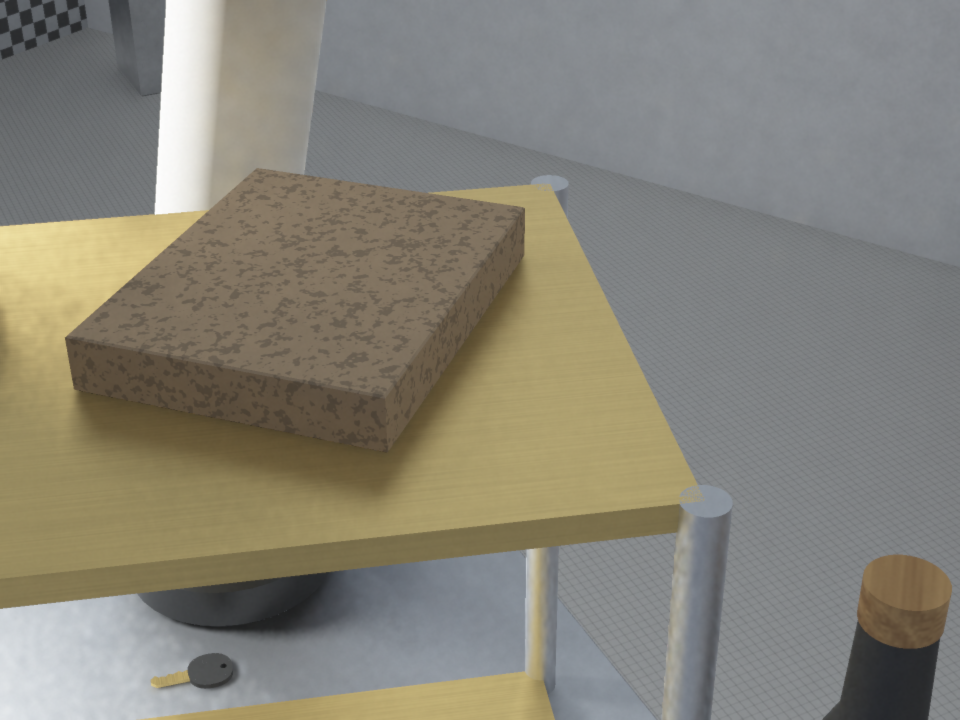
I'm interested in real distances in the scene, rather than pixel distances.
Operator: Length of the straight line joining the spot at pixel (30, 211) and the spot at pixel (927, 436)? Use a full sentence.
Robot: distance from the spot at pixel (30, 211) to the spot at pixel (927, 436) is roughly 2.062 m
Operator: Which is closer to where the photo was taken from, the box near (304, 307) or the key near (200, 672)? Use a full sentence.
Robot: In the comparison between the box near (304, 307) and the key near (200, 672), the closer to the camera is the box.
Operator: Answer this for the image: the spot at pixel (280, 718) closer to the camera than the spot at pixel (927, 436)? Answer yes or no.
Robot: yes
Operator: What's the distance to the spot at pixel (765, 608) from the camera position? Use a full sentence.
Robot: The photo places the spot at pixel (765, 608) at a depth of 2.308 m.
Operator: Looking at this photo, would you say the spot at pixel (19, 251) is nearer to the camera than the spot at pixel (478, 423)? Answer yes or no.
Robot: no
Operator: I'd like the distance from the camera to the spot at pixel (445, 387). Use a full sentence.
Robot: The camera is separated from the spot at pixel (445, 387) by 0.577 m.
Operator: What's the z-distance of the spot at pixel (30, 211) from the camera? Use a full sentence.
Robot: Looking through the camera, the spot at pixel (30, 211) is about 3.495 m away.
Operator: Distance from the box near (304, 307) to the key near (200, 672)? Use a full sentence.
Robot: The estimated distance from the box near (304, 307) to the key near (200, 672) is 0.404 m.
